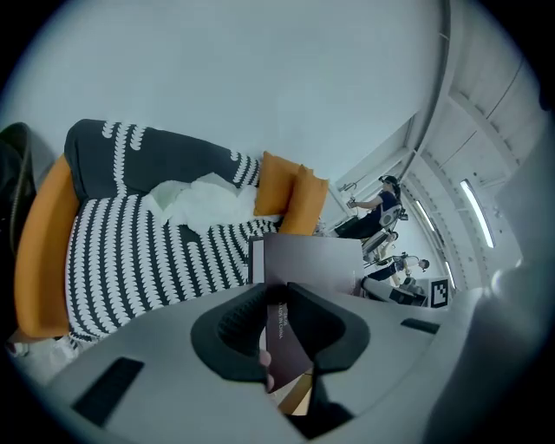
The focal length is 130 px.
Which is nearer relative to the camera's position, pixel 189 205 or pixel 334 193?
pixel 189 205

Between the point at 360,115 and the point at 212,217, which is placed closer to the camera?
the point at 212,217

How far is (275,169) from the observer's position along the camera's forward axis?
0.77 meters

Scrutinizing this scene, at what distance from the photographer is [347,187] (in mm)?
1935

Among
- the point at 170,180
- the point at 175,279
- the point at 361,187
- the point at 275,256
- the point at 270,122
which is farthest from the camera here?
the point at 361,187

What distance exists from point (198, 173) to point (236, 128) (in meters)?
0.30

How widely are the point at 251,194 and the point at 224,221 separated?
0.883 feet

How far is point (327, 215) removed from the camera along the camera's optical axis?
161.0cm

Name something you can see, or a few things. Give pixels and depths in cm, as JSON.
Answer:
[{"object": "book", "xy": [315, 264], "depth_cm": 13.1}]

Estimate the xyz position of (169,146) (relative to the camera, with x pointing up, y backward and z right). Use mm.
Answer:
(317, -433, -464)

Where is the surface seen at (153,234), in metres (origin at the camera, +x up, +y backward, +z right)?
(-0.061, -0.420, -0.500)

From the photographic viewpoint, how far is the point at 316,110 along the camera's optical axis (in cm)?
66.0

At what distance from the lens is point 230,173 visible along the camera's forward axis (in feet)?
2.32

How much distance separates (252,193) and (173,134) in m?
0.56

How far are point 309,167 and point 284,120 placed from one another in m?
0.58

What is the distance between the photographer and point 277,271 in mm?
113

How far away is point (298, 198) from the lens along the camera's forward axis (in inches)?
31.75

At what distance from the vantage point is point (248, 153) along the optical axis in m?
0.74
